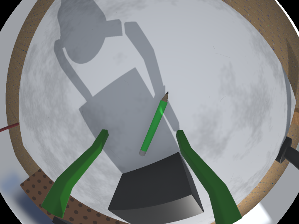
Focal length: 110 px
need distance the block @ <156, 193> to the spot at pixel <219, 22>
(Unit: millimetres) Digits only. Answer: 239
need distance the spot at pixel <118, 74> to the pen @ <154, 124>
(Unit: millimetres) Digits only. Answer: 75
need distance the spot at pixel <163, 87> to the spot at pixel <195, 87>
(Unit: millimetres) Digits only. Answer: 39
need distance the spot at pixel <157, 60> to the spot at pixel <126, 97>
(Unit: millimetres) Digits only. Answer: 58
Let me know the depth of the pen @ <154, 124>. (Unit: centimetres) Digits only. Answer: 12.0
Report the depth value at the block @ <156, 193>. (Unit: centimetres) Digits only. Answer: 8.1
